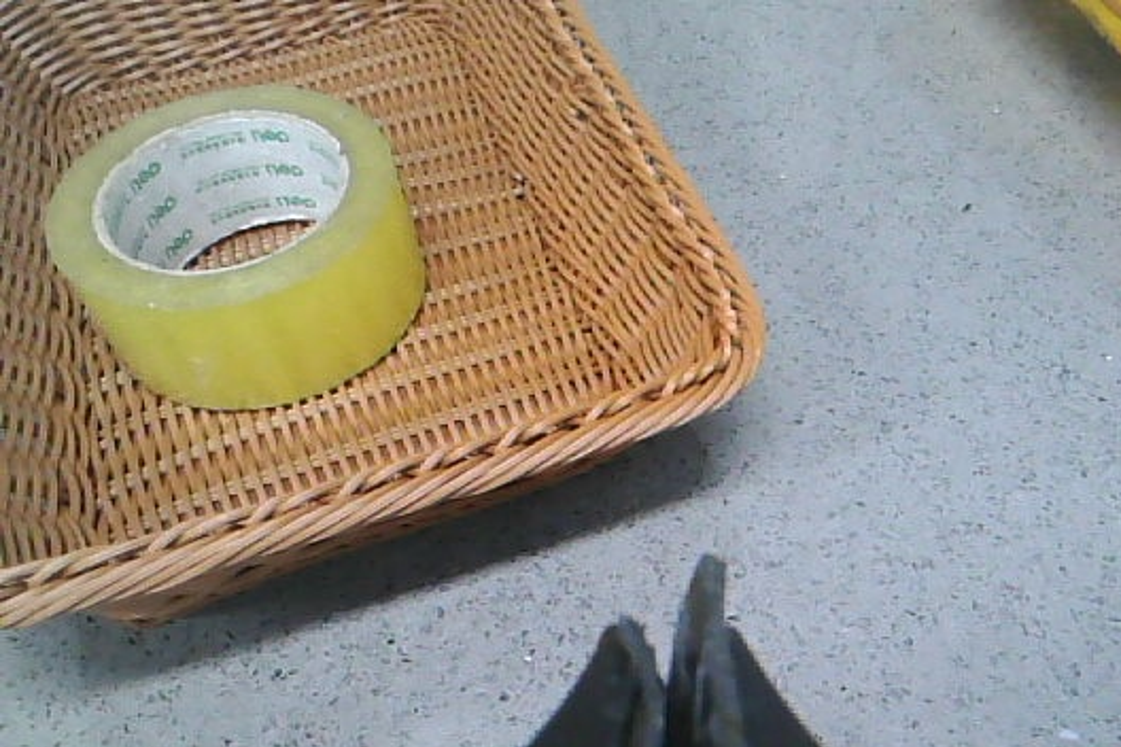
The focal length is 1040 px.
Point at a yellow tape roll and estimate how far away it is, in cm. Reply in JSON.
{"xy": [270, 329], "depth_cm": 32.6}
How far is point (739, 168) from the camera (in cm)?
45.3
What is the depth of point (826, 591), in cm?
32.8
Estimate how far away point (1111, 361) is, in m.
0.384
